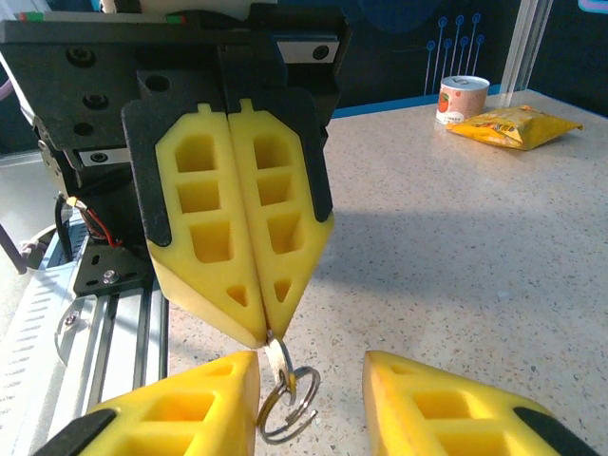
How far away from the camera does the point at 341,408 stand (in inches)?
9.75

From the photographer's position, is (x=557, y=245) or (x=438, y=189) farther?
(x=438, y=189)

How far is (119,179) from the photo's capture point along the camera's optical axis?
14.00 inches

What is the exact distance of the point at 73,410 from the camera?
0.255 meters

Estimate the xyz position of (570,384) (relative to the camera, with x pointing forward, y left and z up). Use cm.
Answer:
(25.2, -18.2, -10.4)

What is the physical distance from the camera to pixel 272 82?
10.7 centimetres

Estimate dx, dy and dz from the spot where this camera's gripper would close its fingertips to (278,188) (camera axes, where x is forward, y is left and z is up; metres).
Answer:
(0.013, 0.009, 0.047)

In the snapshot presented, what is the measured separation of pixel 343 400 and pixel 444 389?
200 mm

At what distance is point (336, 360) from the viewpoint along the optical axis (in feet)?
0.908

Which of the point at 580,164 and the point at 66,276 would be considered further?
the point at 580,164

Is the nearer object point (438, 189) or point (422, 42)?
point (438, 189)

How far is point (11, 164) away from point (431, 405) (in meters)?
0.746

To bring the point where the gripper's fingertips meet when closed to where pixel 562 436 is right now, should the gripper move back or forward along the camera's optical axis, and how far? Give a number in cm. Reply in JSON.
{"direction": "back", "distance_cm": 3.7}

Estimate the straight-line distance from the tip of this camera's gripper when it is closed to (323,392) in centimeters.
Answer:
18.2

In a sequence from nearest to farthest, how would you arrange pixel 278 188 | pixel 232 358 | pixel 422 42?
pixel 232 358
pixel 278 188
pixel 422 42

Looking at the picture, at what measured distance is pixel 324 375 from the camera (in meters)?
0.268

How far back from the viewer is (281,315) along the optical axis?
0.098 meters

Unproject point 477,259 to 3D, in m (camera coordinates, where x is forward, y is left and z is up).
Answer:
(0.356, -0.165, -0.027)

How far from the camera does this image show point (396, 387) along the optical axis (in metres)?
0.071

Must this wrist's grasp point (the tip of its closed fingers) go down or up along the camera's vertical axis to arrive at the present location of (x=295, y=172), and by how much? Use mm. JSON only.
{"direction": "up", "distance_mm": 51}

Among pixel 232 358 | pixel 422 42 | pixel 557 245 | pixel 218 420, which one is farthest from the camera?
pixel 422 42

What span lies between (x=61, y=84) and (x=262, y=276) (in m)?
0.076

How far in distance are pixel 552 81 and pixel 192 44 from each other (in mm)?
864

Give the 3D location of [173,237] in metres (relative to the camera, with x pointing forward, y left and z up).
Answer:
(0.092, 0.033, -0.001)

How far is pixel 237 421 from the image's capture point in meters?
0.067

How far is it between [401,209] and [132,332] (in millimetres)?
305

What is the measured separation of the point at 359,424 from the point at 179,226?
0.669 feet
